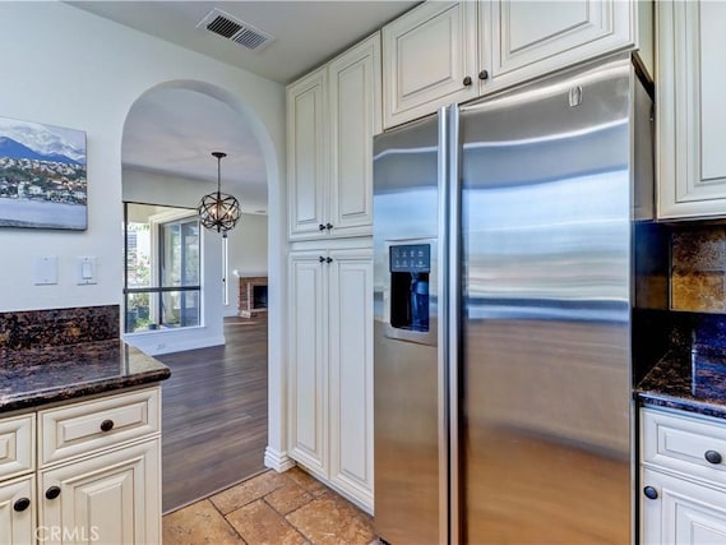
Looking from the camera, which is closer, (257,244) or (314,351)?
(314,351)

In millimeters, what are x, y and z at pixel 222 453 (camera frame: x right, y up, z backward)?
(-924, -1191, -2564)

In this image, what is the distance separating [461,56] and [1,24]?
5.88 ft

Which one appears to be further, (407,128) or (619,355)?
(407,128)

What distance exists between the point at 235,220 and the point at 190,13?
10.8 ft

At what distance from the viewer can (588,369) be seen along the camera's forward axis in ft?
3.74

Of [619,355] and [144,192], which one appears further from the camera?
[144,192]

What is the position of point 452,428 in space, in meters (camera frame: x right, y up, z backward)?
(0.32, -0.56, -1.42)

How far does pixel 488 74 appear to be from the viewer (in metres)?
1.42

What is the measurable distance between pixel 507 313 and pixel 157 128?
359cm

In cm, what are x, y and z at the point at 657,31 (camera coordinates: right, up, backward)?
(99, 81, -133)

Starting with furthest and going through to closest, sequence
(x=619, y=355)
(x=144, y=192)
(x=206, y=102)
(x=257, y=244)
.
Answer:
(x=257, y=244)
(x=144, y=192)
(x=206, y=102)
(x=619, y=355)

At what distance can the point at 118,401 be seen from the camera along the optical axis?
125 centimetres

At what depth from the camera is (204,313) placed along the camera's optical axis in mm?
5890

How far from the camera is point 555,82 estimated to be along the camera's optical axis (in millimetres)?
1217

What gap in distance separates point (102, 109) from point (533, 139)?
1800 millimetres

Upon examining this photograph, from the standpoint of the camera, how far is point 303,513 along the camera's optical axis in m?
1.95

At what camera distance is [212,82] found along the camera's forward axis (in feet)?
6.90

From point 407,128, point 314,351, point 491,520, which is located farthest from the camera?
point 314,351

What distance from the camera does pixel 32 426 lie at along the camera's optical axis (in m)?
1.10

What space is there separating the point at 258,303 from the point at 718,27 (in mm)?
9727

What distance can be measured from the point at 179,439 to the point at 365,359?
1.73m

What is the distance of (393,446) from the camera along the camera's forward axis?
1.65 m
